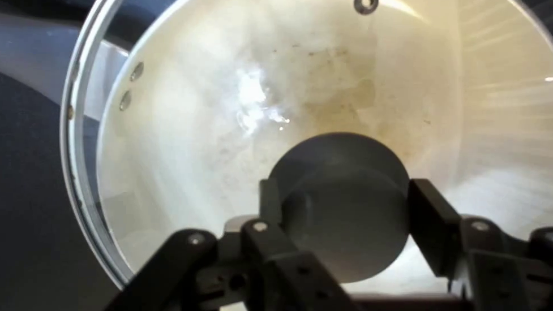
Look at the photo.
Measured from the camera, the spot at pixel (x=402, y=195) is 16.0 cm away.
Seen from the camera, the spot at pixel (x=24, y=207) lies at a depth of 32.2 cm.
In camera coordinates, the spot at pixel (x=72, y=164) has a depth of 21.1 cm.
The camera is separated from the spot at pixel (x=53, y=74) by 22.1 cm.
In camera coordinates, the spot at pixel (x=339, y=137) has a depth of 17.1 cm.
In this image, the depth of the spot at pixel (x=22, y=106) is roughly 29.1 cm.
